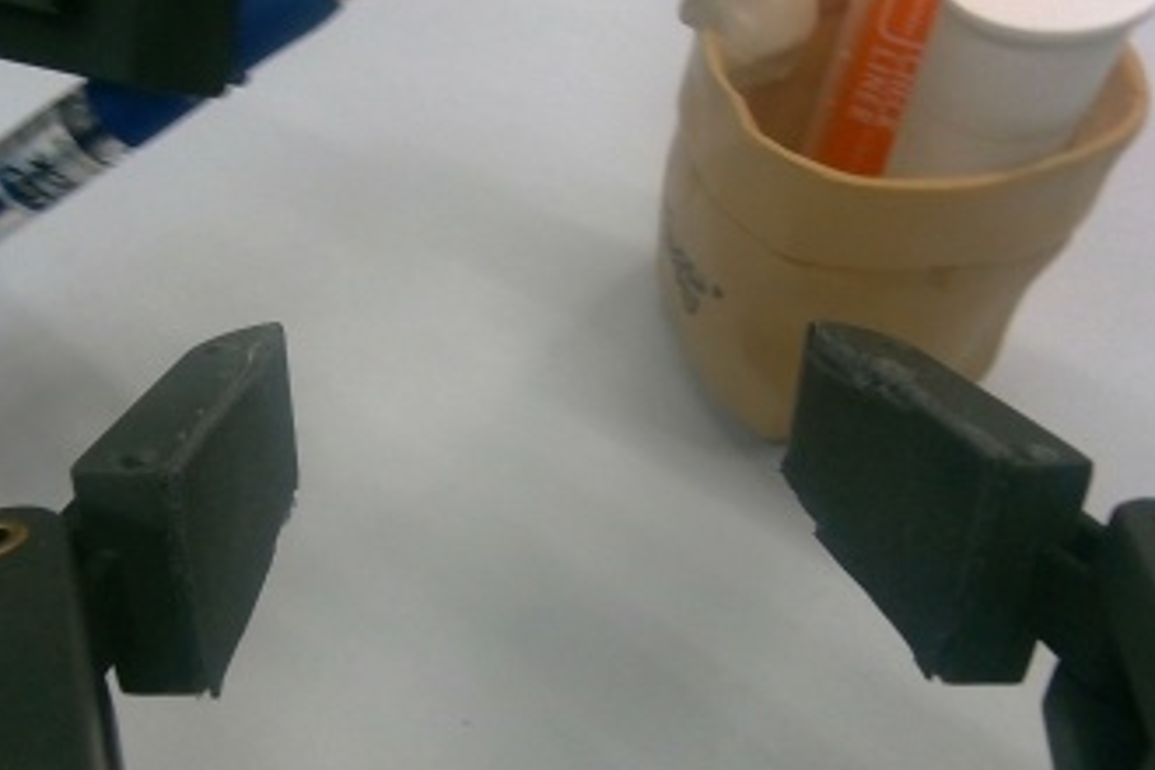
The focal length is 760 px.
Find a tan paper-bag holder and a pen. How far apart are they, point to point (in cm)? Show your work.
Tan paper-bag holder: at (803, 243), depth ≈ 12.5 cm
Pen: at (78, 134), depth ≈ 10.8 cm
Difference in the image plane ≈ 11.1 cm
Depth difference = 12.5 − 10.8 = 1.7 cm
Distance = √(difference in the image plane² + depth difference²) = √(11.1² + 1.7²) = 11.2 cm
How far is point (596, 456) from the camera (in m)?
0.18
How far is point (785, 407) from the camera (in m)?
0.16
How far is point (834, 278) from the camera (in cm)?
12.8
